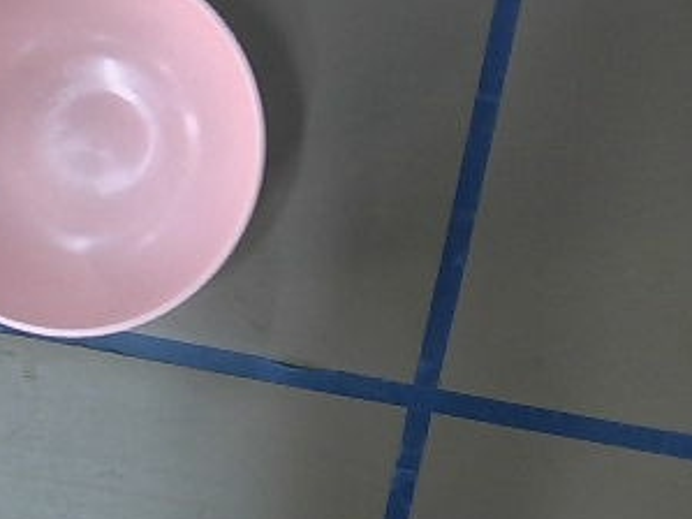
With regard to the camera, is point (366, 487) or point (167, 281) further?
point (366, 487)

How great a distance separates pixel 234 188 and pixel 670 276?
0.177 m

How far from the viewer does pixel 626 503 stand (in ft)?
1.461

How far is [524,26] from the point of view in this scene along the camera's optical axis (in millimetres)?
428

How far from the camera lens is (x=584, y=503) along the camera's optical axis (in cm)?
44.4

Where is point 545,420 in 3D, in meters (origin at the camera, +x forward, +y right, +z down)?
(0.440, 0.079, 0.065)

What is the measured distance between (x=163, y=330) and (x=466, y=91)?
15.2cm

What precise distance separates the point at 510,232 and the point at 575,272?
30 millimetres

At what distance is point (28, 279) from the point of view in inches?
15.61

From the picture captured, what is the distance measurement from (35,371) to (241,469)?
0.304 ft

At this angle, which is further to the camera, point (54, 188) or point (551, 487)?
point (551, 487)

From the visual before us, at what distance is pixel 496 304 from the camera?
43.5cm

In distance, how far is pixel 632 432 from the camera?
443 mm

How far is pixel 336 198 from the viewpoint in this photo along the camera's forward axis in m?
0.427

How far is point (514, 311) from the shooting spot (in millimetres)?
436

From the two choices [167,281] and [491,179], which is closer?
[167,281]

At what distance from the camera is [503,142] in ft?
1.414

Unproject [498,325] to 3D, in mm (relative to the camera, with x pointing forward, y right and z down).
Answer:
(436, 60, 26)

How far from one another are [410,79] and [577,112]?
6.6cm

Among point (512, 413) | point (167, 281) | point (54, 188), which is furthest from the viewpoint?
point (512, 413)

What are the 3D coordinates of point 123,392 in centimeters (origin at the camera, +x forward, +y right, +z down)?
(42.6, -9.0, 5.4)

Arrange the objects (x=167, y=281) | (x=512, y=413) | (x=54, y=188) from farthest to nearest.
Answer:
(x=512, y=413)
(x=54, y=188)
(x=167, y=281)

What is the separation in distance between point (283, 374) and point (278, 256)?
0.048 metres
